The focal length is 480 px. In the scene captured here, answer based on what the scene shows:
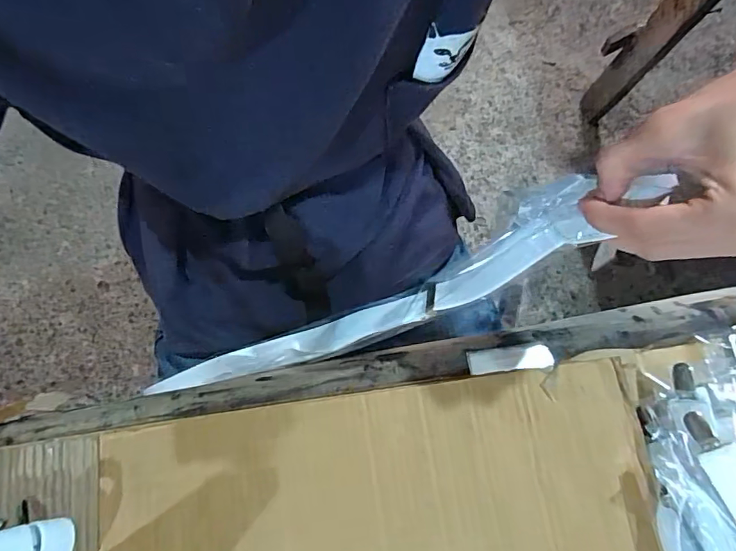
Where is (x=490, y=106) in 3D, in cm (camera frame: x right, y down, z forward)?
(34.0, -46.9, 134.0)

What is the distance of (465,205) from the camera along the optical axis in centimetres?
52.3

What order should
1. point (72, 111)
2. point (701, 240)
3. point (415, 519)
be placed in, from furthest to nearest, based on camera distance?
point (415, 519)
point (72, 111)
point (701, 240)

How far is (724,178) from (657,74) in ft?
4.710

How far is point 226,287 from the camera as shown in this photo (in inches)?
17.60

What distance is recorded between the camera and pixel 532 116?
1338 millimetres

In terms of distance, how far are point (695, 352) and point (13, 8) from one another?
488 mm

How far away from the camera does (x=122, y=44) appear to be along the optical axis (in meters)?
0.230

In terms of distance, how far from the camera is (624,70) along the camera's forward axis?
3.646 ft

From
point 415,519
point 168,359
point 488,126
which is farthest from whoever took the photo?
point 488,126

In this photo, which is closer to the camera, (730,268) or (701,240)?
(701,240)

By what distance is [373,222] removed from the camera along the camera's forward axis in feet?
1.429

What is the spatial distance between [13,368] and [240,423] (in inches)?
42.10

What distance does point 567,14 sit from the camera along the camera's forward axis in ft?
4.554

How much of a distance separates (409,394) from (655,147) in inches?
9.54

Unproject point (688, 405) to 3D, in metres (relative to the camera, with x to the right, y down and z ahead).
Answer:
(0.238, 0.097, 0.359)

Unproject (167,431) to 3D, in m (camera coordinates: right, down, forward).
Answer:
(-0.156, 0.121, 0.376)

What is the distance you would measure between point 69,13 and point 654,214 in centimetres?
28.0

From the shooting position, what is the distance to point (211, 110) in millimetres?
288

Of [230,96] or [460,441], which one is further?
[460,441]

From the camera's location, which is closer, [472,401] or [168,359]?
[472,401]

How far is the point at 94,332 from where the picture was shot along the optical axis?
1169 mm

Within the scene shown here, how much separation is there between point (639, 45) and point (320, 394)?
1075 mm
